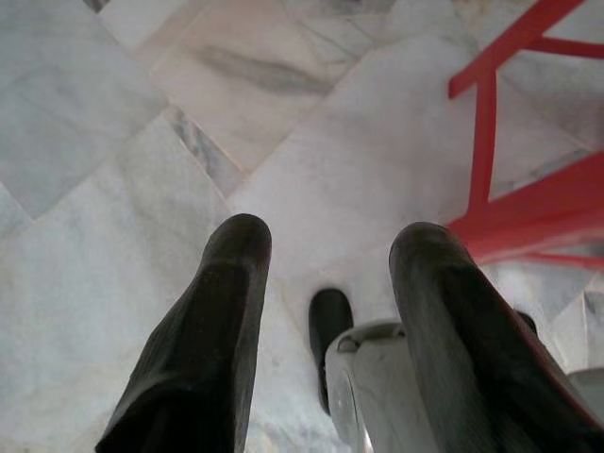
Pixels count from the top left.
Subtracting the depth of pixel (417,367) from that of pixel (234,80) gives 60.2 centimetres.
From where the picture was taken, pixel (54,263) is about 65.2 centimetres away.
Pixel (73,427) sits 61.3 centimetres from the camera.
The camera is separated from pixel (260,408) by 61.1 centimetres.
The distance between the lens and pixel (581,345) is 61.2 centimetres.
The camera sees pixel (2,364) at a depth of 62.9 centimetres.
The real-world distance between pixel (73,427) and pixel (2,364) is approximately 15.8 centimetres.
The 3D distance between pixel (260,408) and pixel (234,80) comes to 55.8 centimetres.
